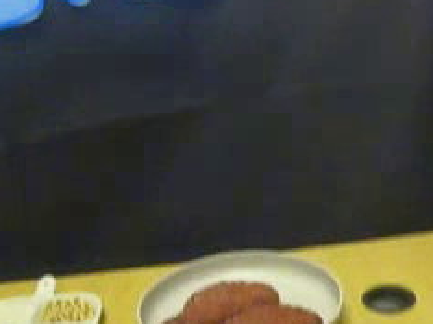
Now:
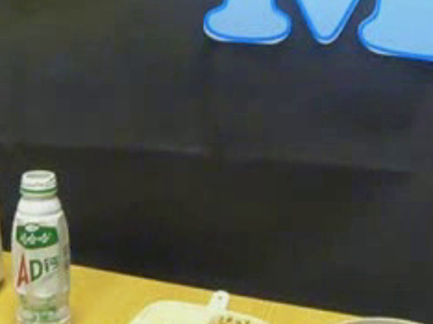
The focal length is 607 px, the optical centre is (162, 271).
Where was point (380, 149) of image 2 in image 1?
[164, 92]
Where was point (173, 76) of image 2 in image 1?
out of view
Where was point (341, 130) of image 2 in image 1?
[119, 85]
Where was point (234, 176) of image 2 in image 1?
[31, 160]
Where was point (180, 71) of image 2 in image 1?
out of view
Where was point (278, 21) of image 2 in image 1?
out of view
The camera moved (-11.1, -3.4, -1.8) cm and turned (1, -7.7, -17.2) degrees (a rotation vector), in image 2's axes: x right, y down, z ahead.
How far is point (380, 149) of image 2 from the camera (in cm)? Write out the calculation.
Match in image 1: (164, 92)
Lens distortion: too large to triangulate
Depth ≈ 74.7 cm
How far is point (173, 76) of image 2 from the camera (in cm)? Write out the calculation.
Match in image 1: out of view, so can't triangulate
Depth ≈ 77.6 cm
